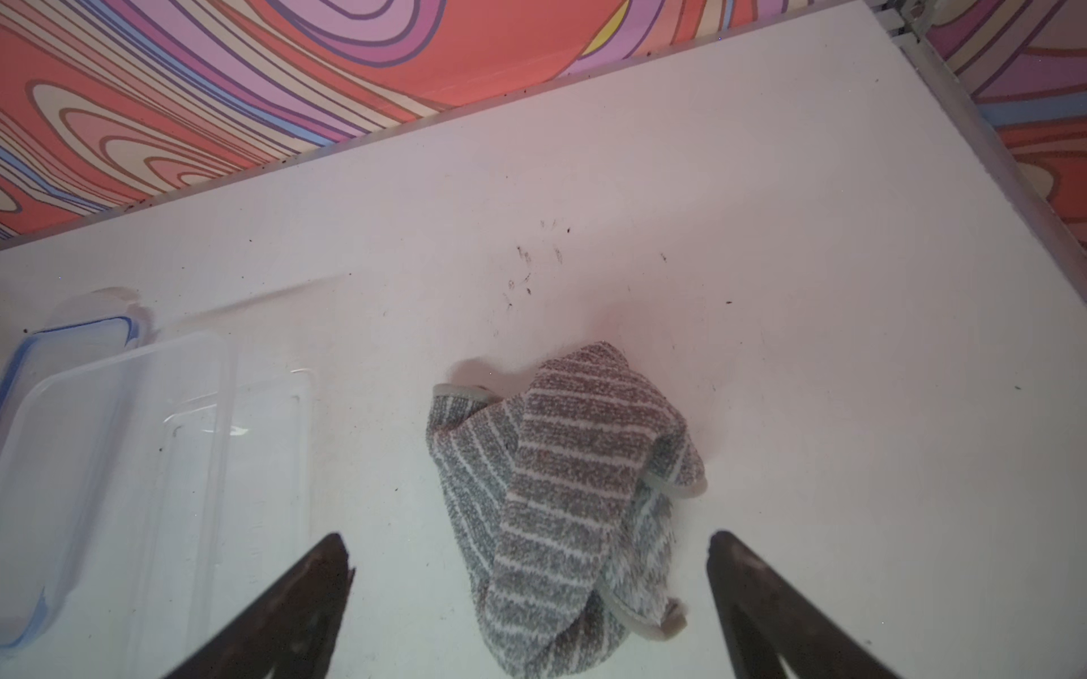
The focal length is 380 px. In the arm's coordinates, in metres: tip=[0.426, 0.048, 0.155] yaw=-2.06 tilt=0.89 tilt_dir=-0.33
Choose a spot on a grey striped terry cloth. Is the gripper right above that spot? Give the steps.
Grey striped terry cloth: pixel (564, 465)
Where the gripper would land: (561, 540)
Gap right in the image ≈ 0.002 m
Gap up in the image ≈ 0.028 m
Image right, in the arm's axes = (cos(yaw), sin(yaw)) = (cos(-2.06), sin(-2.06)) = (-0.470, -0.883)
Image up, in the arm's axes = (-sin(yaw), cos(yaw)) = (0.883, -0.470)
Move = gap right · image right + gap up · image up = 0.002 · (-0.470, -0.883) + 0.028 · (0.883, -0.470) = (0.024, -0.015) m
Goal = tip + move = (0.426, 0.048) + (0.024, -0.015) = (0.450, 0.033) m
Distance to move = √(0.024² + (-0.015)²) = 0.028 m
Lined up (within 0.02 m)? 0.028 ≥ 0.02, so no
